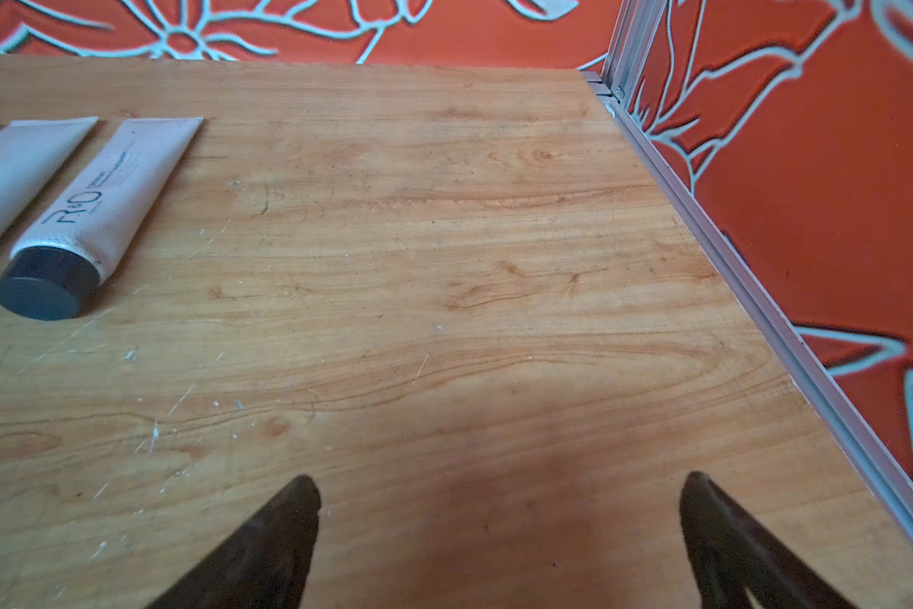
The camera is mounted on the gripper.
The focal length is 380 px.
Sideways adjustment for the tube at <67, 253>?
Laterally, the tube at <67, 253> lies away from the gripper tips by 8 inches to the left.
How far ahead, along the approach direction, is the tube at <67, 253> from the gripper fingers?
Measured along the approach axis, the fingertips are short of the tube at <67, 253> by 4 inches.
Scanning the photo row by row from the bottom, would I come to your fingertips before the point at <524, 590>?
No.
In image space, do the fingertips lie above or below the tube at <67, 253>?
The fingertips appear below the tube at <67, 253> in the image.
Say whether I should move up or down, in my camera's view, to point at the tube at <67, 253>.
For the fingers to point right at the tube at <67, 253>, the wrist-cam view says move up.
